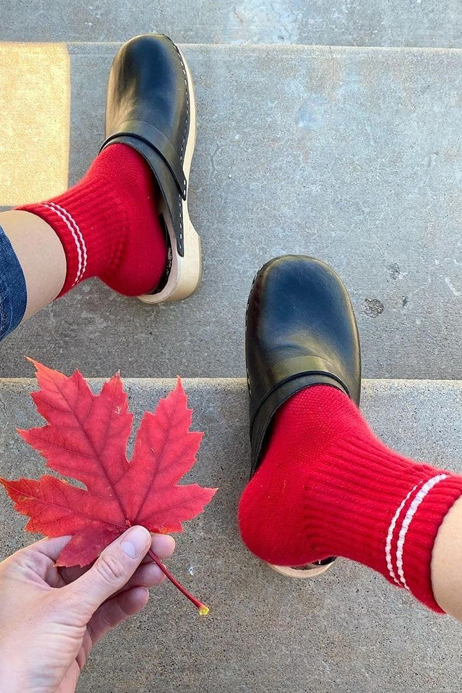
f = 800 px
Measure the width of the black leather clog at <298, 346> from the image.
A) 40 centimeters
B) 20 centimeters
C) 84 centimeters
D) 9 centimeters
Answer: D)
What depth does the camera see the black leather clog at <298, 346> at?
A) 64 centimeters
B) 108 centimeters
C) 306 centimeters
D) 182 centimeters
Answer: A)
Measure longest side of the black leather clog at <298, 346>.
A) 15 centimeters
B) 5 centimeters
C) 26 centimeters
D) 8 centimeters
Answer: C)
